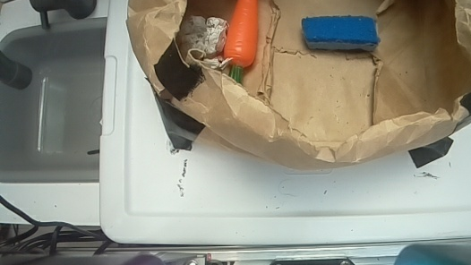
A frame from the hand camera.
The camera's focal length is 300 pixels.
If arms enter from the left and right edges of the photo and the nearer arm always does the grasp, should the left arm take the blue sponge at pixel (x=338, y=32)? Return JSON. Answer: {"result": "no"}
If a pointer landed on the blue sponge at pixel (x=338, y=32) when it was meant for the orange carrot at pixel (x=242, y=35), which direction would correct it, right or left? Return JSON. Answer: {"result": "left"}
